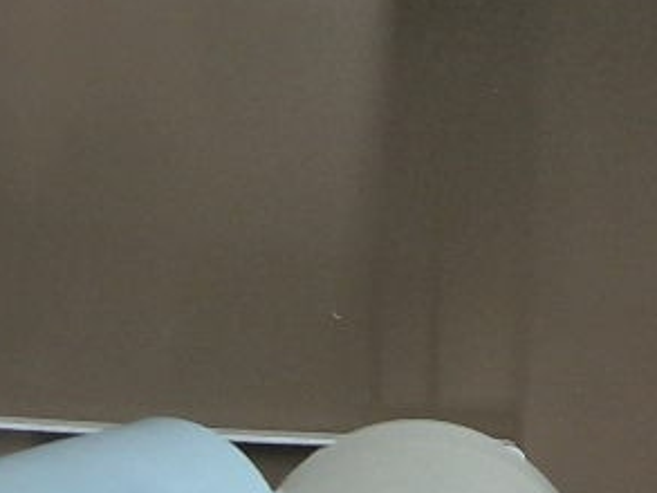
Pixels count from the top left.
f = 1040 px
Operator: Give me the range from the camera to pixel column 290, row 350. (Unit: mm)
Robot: 335 millimetres
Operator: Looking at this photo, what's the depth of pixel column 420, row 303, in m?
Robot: 0.333 metres
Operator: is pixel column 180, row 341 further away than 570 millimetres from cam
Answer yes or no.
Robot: no
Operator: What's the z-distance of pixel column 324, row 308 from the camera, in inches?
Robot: 13.2 inches
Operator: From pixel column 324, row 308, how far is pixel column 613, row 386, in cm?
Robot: 9.3 centimetres
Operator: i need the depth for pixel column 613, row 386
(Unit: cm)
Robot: 32.7 centimetres
